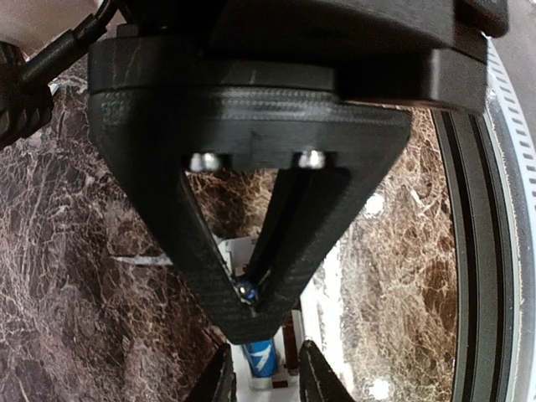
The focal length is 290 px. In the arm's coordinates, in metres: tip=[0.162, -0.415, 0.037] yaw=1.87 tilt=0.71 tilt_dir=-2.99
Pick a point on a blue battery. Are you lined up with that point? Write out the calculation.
Blue battery: pixel (260, 352)
Spot straight below the gripper: (267, 354)
Error right in the image ≈ -0.003 m
Error up in the image ≈ 0.002 m
Image right, in the arm's axes = (cos(yaw), sin(yaw)) = (cos(1.87), sin(1.87)) = (-0.295, 0.956)
Image up, in the arm's axes = (-sin(yaw), cos(yaw)) = (-0.956, -0.295)
Move = error right × image right + error up × image up = -0.003 × (-0.295, 0.956) + 0.002 × (-0.956, -0.295) = (-0.001, -0.003) m
Target = tip + move = (0.162, -0.415) + (-0.001, -0.003) = (0.161, -0.418) m
Length of the move = √((-0.001)² + (-0.003)²) = 0.003 m
Lined up (within 0.02 m)? 0.003 < 0.02, so yes
